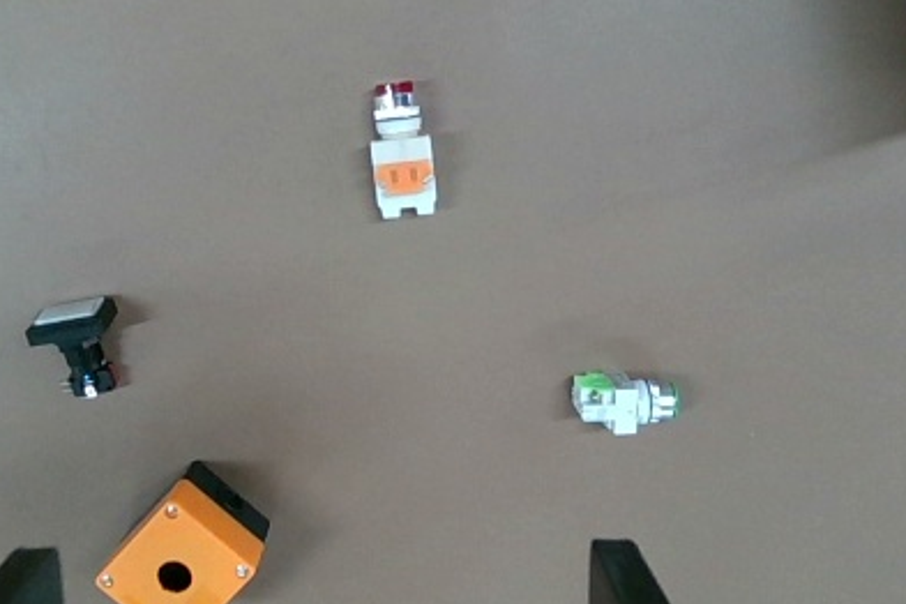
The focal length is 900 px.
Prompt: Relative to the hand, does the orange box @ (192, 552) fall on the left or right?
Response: left

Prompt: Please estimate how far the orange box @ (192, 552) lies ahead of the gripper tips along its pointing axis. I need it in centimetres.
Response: 37.6 cm

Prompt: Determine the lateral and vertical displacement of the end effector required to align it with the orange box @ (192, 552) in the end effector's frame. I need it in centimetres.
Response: left 11.2 cm / down 17.4 cm

